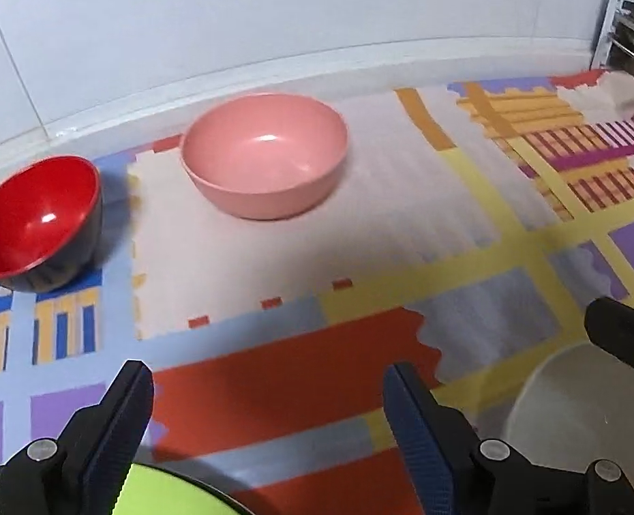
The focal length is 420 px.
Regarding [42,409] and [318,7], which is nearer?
[42,409]

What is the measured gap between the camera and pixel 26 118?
302mm

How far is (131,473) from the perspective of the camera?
174 mm

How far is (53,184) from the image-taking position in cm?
27.8

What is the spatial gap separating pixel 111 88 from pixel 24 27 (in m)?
0.101

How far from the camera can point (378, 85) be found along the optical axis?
397mm

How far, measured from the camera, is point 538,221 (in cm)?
30.8

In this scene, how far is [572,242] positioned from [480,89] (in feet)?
0.704

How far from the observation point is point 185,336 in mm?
250

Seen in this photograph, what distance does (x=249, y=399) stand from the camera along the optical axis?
8.86 inches

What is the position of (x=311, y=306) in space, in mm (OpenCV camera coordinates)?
(-3, 31, 263)

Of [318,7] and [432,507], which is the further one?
[318,7]

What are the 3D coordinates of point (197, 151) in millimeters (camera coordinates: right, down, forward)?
(-90, -81, 304)

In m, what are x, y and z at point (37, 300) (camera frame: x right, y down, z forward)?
(-0.209, 0.033, 0.264)

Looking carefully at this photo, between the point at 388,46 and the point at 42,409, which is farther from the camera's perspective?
the point at 388,46

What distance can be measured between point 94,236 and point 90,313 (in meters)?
0.055

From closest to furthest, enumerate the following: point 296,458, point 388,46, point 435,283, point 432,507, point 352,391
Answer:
point 432,507 < point 296,458 < point 352,391 < point 435,283 < point 388,46

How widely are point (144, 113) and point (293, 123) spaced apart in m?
0.139

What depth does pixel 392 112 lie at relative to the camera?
38.6cm

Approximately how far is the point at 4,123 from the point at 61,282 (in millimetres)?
189

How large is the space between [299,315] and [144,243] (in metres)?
0.132

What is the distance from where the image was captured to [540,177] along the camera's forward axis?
1.121 ft

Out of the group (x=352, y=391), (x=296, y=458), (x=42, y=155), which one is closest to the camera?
(x=296, y=458)
